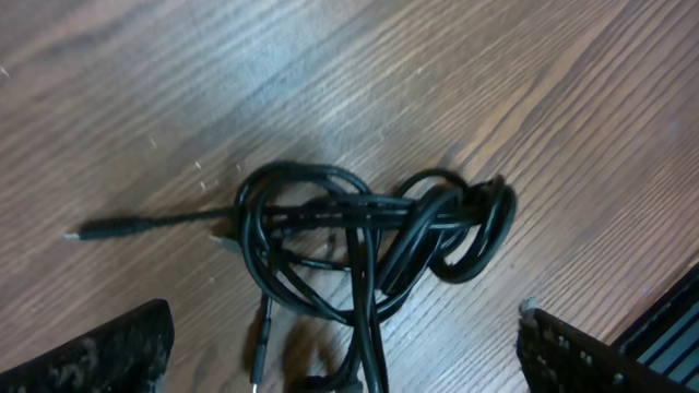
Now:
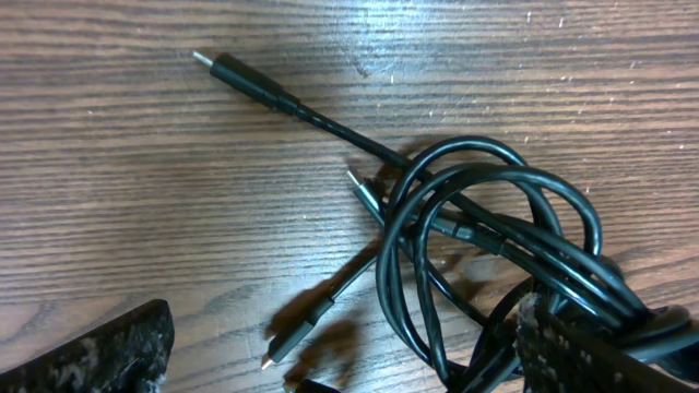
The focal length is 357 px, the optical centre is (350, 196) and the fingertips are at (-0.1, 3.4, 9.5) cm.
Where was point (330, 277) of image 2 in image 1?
[260, 306]
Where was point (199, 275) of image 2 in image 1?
[174, 361]
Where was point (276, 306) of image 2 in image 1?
[239, 348]
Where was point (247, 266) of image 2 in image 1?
[201, 335]
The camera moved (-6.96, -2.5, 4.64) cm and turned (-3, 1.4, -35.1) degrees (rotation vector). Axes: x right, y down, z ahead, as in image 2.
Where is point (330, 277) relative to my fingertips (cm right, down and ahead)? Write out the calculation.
In image 1: (260, 306)
Lens distortion: small
Corrected for the turn = (260, 306) rotated by (3, -1.4, 35.1) degrees = (211, 214)
Disparity in x = 211 - 330 = -119 px
Pixels from centre = 211 - 350 = -139 px
Depth = (focal length * move right - pixels from centre * move ahead) / disparity = (357 * (-6.96) - (-139) * 4.64) / (-119) = (-2484.72 - (-644.96)) / (-119) = -1839.76 / (-119) = 15.5 cm
Right of the camera = (x - centre x) * depth / focal length = (330 - 350) * 15.5 / 357 = -0.9 cm
Down from the camera = (y - centre y) * depth / focal length = (277 - 196) * 15.5 / 357 = 3.5 cm
From the fingertips = (right, down, depth) - fingertips = (-0.9, 3.5, 15.5) - (-0.1, 3.4, 9.5) = (-0.8, 0.1, 6.0) cm
Between the fingers? no
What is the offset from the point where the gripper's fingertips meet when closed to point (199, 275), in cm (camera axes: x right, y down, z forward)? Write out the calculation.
In image 1: (174, 361)
Lens distortion: small
Corrected for the turn = (174, 361) rotated by (3, -1.4, 35.1) degrees = (108, 210)
Disparity in x = 108 - 199 = -91 px
Pixels from centre = 108 - 350 = -242 px
Depth = (focal length * move right - pixels from centre * move ahead) / disparity = (357 * (-6.96) - (-242) * 4.64) / (-91) = (-2484.72 - (-1122.88)) / (-91) = -1361.84 / (-91) = 15.0 cm
Right of the camera = (x - centre x) * depth / focal length = (199 - 350) * 15.0 / 357 = -6.3 cm
Down from the camera = (y - centre y) * depth / focal length = (275 - 196) * 15.0 / 357 = 3.3 cm
From the fingertips = (right, down, depth) - fingertips = (-6.3, 3.3, 15.0) - (-0.1, 3.4, 9.5) = (-6.2, -0.1, 5.5) cm
Between the fingers? no
